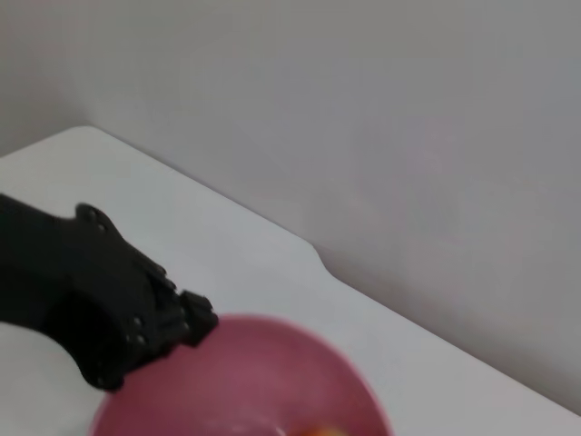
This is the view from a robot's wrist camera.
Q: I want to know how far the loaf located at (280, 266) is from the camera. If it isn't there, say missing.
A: missing
Q: Say whether the surface at (420, 18) is located less than 500mm from the camera that shot this. True or false?
A: true
Q: Calculate the distance from the surface at (324, 65) to the surface at (255, 358).
A: ~228mm
Q: Estimate the camera's range to the white table located at (235, 245). If it isn't there, say missing.
A: ~547mm
Q: Is a pink bowl in the frame? True or false?
A: true
